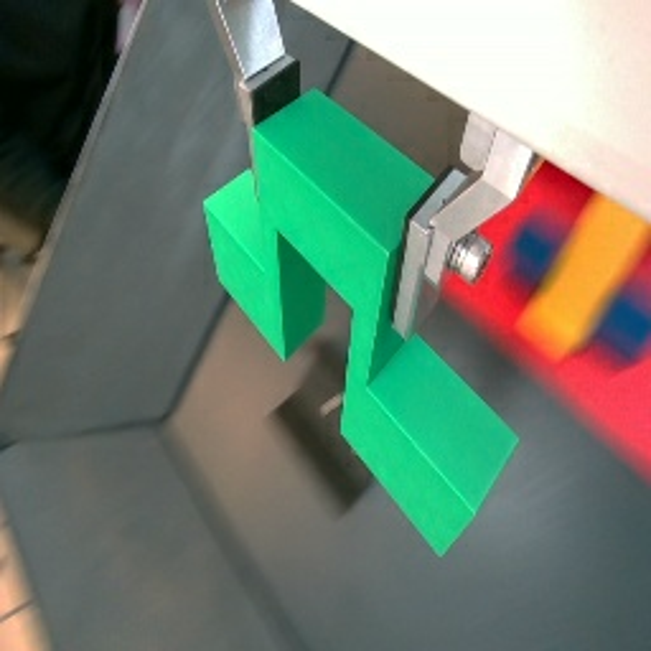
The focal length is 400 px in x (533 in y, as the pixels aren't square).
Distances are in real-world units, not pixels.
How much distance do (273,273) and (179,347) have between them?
0.410 metres

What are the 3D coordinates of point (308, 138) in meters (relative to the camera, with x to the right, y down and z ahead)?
(-0.003, -0.050, 0.140)

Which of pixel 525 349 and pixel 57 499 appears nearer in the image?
pixel 525 349

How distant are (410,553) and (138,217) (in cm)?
43.7

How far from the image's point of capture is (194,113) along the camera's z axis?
1.567 feet

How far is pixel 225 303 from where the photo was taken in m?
0.547

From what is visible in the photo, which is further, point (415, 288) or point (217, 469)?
point (217, 469)

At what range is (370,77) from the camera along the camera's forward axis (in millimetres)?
473

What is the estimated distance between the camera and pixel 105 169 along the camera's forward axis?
0.479m

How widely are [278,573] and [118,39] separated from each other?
95.0 centimetres

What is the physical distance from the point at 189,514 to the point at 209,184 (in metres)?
0.324

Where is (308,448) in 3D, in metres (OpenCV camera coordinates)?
(-0.010, 0.103, 0.440)

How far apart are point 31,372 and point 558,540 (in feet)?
2.069

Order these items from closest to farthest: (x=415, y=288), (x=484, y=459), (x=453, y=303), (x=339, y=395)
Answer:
(x=415, y=288)
(x=484, y=459)
(x=453, y=303)
(x=339, y=395)

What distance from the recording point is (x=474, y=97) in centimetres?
7.2

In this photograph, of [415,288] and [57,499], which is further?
[57,499]

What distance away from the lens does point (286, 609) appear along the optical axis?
1.547ft

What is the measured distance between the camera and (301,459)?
0.471 m

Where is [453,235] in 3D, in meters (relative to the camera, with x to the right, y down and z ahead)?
(0.034, -0.017, 0.101)

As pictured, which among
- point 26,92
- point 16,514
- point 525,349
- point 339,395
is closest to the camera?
point 525,349

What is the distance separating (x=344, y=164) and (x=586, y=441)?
0.336 m

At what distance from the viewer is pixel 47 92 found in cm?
85.6

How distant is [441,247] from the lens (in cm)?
10.4
